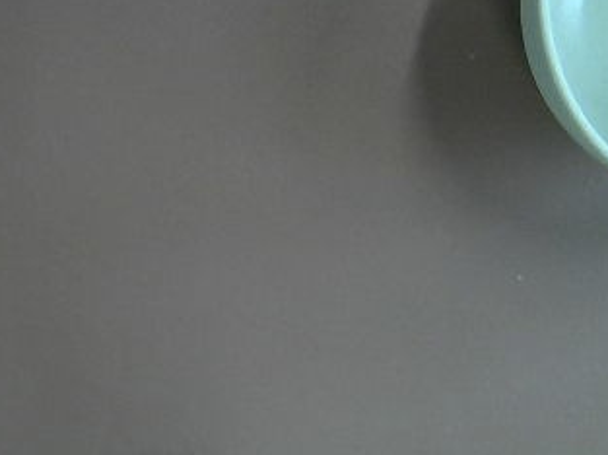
* **the spot at pixel column 100, row 259 depth:** 31.3 centimeters
* **sensor-to-spot at pixel column 115, row 288 distance:** 31.4 centimeters
* **the spot at pixel column 150, row 28 z-depth:** 30.8 centimeters
